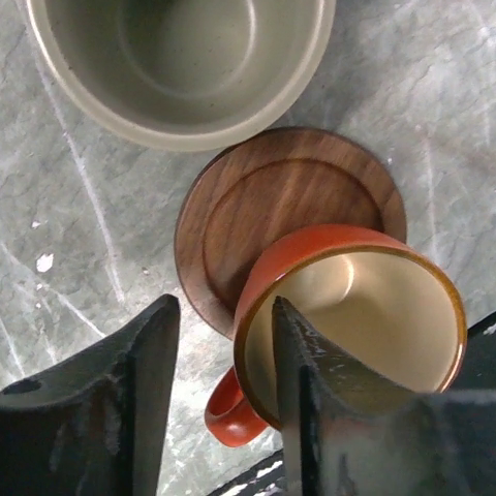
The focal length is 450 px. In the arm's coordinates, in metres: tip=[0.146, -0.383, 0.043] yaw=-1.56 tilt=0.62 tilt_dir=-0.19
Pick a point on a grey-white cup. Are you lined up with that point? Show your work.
Grey-white cup: pixel (184, 71)
Going straight down, the gripper lands at: (218, 278)
Gap right in the image ≈ -0.011 m
Gap up in the image ≈ 0.073 m
Image right, in the arm's axes = (cos(yaw), sin(yaw)) = (cos(-1.56), sin(-1.56)) = (0.011, -1.000)
Image up, in the arm's axes = (-sin(yaw), cos(yaw)) = (1.000, 0.011)
Move = gap right · image right + gap up · image up = -0.011 · (0.011, -1.000) + 0.073 · (1.000, 0.011) = (0.073, 0.012) m
New position = tip + move = (0.146, -0.383) + (0.073, 0.012) = (0.219, -0.371) m
Length of the move = √(0.073² + 0.012²) = 0.074 m
Lined up (within 0.02 m)? 0.074 ≥ 0.02, so no
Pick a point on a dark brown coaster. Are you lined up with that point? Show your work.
Dark brown coaster: pixel (297, 180)
Going straight down, the gripper lands at: (218, 278)
Gap right in the image ≈ 0.029 m
Gap up in the image ≈ 0.038 m
Image right, in the arm's axes = (cos(yaw), sin(yaw)) = (cos(-1.56), sin(-1.56)) = (0.011, -1.000)
Image up, in the arm's axes = (-sin(yaw), cos(yaw)) = (1.000, 0.011)
Move = gap right · image right + gap up · image up = 0.029 · (0.011, -1.000) + 0.038 · (1.000, 0.011) = (0.038, -0.029) m
New position = tip + move = (0.146, -0.383) + (0.038, -0.029) = (0.184, -0.412) m
Length of the move = √(0.038² + (-0.029)²) = 0.048 m
Lined up (within 0.02 m)? 0.048 ≥ 0.02, so no
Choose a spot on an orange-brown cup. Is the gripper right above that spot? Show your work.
Orange-brown cup: pixel (376, 297)
Going straight down, the gripper lands at: (218, 278)
Gap right in the image ≈ 0.054 m
Gap up in the image ≈ -0.002 m
Image right, in the arm's axes = (cos(yaw), sin(yaw)) = (cos(-1.56), sin(-1.56)) = (0.011, -1.000)
Image up, in the arm's axes = (-sin(yaw), cos(yaw)) = (1.000, 0.011)
Move = gap right · image right + gap up · image up = 0.054 · (0.011, -1.000) + (-0.002) · (1.000, 0.011) = (-0.001, -0.054) m
New position = tip + move = (0.146, -0.383) + (-0.001, -0.054) = (0.145, -0.437) m
Length of the move = √((-0.001)² + (-0.054)²) = 0.054 m
Lined up (within 0.02 m)? 0.054 ≥ 0.02, so no
